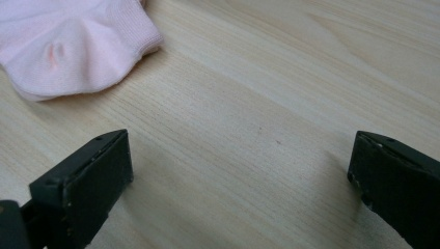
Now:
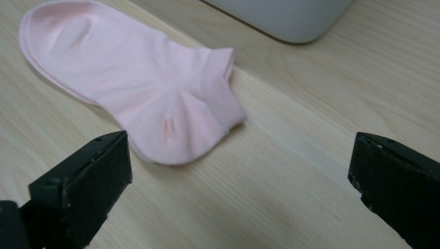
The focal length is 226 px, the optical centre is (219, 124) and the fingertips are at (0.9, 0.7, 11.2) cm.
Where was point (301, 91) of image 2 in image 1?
[235, 12]
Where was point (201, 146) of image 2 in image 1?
[106, 77]
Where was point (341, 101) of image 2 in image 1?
[283, 18]
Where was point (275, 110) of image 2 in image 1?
[203, 33]
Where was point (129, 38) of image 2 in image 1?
out of view
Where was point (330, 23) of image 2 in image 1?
out of view
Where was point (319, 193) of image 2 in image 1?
[257, 117]
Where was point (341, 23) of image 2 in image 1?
out of view
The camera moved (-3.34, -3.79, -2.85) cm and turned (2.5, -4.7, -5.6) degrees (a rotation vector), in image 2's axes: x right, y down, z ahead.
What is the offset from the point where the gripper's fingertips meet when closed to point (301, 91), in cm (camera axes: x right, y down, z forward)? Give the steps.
Same point in image 1: (235, 12)
Lens distortion: small
Corrected for the turn = (235, 12) rotated by (-2.5, 4.7, 5.6) degrees = (264, 26)
Disparity in y = 26 - 91 = -65 px
Pixels from centre = 26 - 124 = -98 px
Depth = (focal length * move down - pixels from centre * move ahead) / disparity = (226 * (-3.79) - (-98) * (-2.85)) / (-65) = (-856.54 - 279.3) / (-65) = -1135.84 / (-65) = 17.5 cm
Right of the camera = (x - centre x) * depth / focal length = (301 - 219) * 17.5 / 226 = 6.3 cm
Down from the camera = (y - centre y) * depth / focal length = (91 - 124) * 17.5 / 226 = -2.6 cm
From the fingertips = (right, down, depth) - fingertips = (6.3, -2.6, 17.5) - (0.9, 0.7, 11.2) = (5.4, -3.3, 6.3) cm
Between the fingers? no
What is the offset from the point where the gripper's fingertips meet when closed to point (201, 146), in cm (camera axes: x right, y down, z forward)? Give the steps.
Same point in image 1: (106, 77)
Lens distortion: small
Corrected for the turn = (106, 77) rotated by (-2.5, 4.7, 5.6) degrees = (134, 79)
Disparity in x = 134 - 201 = -67 px
Pixels from centre = 134 - 219 = -85 px
Depth = (focal length * move right - pixels from centre * move ahead) / disparity = (226 * (-3.34) - (-85) * (-2.85)) / (-67) = (-754.84 - 242.25) / (-67) = -997.09 / (-67) = 14.9 cm
Right of the camera = (x - centre x) * depth / focal length = (201 - 219) * 14.9 / 226 = -1.2 cm
Down from the camera = (y - centre y) * depth / focal length = (146 - 124) * 14.9 / 226 = 1.5 cm
From the fingertips = (right, down, depth) - fingertips = (-1.2, 1.5, 14.9) - (0.9, 0.7, 11.2) = (-2.1, 0.8, 3.7) cm
Between the fingers? no
